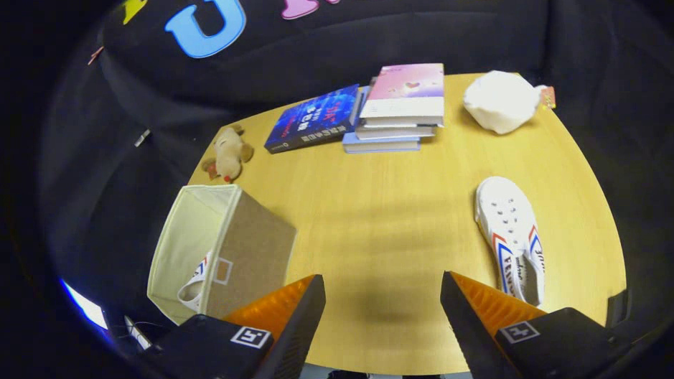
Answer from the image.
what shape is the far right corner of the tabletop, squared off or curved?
the tabletop curves around on the right side instead of having a sharp corner.
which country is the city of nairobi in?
nairobi is in kenya.
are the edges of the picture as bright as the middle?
no, the edges fade to dark while the middle is brighter.
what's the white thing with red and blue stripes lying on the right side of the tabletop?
a white shoe
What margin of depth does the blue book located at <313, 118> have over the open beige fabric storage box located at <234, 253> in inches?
10.1 inches
